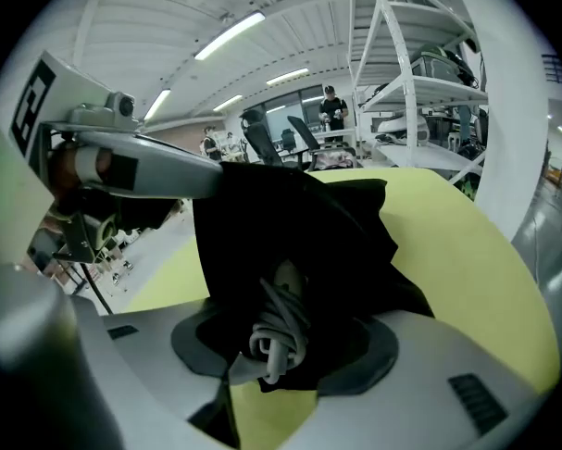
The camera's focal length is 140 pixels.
Guess how far pixel 156,182 is from the lens. -> 5.9 cm.
Who's closer to the camera, pixel 193,293 or pixel 353,159? -> Pixel 193,293.
Is pixel 332,174 more remote from the camera than pixel 327,115? (yes/no) -> No.
In this picture, how far from the camera is pixel 271,152? -> 134.3 cm.
Depth reading at pixel 412,206? -> 20.7 cm.
How far are pixel 332,174 and pixel 193,293 from each other? -> 46.6 cm.
